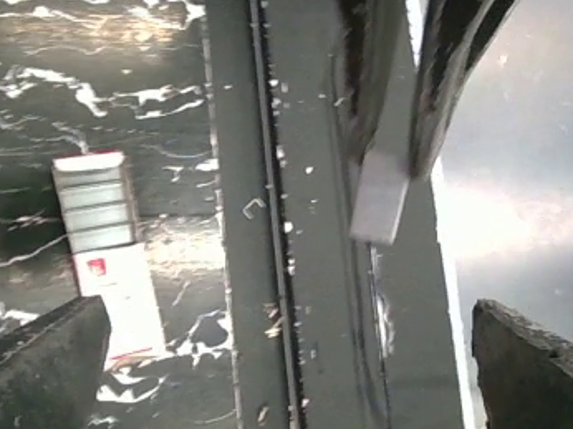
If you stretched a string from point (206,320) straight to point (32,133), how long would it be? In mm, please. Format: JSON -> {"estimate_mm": 151}
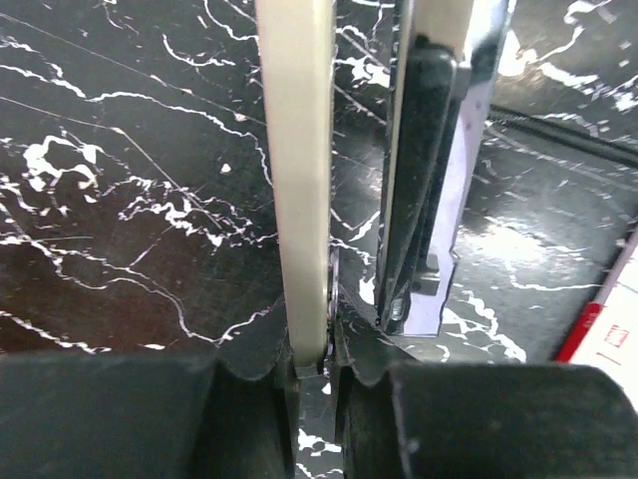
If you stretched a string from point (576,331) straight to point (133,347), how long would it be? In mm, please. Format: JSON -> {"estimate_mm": 229}
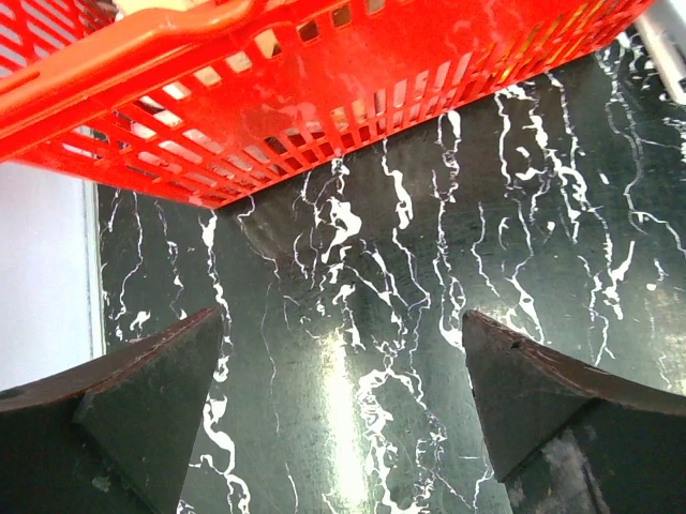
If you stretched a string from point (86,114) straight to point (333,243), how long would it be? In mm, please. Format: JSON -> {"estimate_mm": 224}
